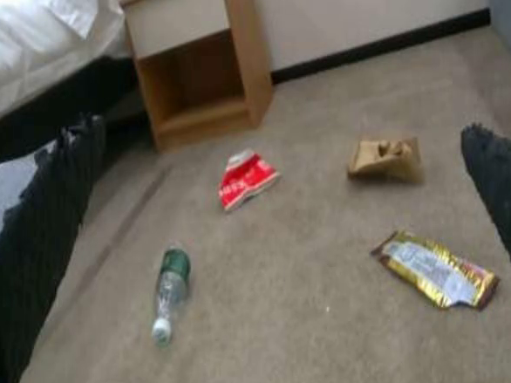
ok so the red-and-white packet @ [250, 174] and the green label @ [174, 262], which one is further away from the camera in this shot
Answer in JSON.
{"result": "red-and-white packet"}
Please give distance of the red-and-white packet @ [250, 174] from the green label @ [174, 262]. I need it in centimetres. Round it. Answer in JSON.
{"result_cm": 34}
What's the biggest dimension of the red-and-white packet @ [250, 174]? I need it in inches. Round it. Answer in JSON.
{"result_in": 6}
